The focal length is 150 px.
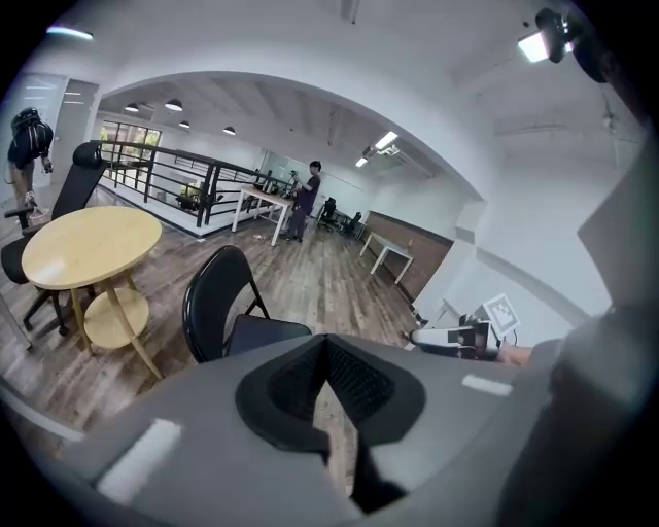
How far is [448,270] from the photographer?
2.08 meters

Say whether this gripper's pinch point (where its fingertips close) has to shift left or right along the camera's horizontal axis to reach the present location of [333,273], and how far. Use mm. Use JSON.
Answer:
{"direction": "right", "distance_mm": 137}

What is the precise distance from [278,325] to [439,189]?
4.08 m

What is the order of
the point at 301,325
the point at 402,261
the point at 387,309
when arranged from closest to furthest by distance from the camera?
the point at 301,325
the point at 387,309
the point at 402,261

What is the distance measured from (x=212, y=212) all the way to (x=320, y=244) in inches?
93.62

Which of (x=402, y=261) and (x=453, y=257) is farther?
(x=402, y=261)

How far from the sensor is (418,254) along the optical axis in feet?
10.08

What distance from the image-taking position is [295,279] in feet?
6.31

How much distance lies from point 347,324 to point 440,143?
238.0cm

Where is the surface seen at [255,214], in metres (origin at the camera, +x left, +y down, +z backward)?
(1.562, -1.021, -3.310)

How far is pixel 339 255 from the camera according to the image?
3.57m

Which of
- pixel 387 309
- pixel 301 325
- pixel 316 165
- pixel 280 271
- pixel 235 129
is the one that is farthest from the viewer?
pixel 235 129

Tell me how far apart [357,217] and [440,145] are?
15.201ft

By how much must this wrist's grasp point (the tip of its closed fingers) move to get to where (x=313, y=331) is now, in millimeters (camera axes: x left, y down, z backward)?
(104, 594, -1191)

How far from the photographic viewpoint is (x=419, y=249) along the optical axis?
309.5 cm

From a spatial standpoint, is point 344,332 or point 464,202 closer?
point 344,332

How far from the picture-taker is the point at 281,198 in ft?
8.21

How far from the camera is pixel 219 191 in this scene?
188.2cm

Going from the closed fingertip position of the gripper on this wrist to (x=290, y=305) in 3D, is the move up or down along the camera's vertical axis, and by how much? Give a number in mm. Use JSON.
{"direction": "down", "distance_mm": 403}

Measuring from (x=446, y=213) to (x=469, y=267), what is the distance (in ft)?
4.42

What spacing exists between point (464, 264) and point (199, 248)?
3.59 meters

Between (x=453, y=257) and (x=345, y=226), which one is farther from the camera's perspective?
(x=345, y=226)

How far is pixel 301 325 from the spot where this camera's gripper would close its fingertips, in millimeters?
779

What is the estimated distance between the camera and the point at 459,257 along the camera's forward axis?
1947 mm

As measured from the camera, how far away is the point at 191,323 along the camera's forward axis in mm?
241

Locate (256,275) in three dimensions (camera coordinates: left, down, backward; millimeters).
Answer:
(757, 182, -1659)

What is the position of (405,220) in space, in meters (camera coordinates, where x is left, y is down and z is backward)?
(-2.223, -1.061, -3.931)
